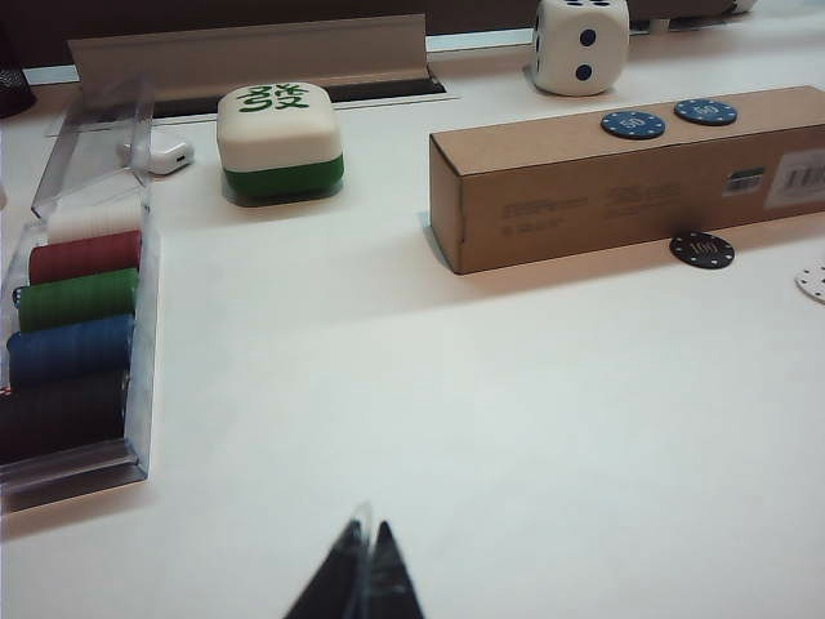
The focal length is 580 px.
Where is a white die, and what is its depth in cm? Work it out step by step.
Location: (580, 35)
Edges: (534, 47), (628, 47)
Apparent size = 628 − 534 = 94 px
Real size ≈ 9.0 cm
Distance = focal length × real size / apparent size = 580 × 9.0 / 94 = 55.5 cm
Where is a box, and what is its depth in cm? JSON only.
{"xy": [551, 187], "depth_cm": 34.5}
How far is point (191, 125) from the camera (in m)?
0.556
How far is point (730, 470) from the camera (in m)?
0.254
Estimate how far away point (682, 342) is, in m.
0.316
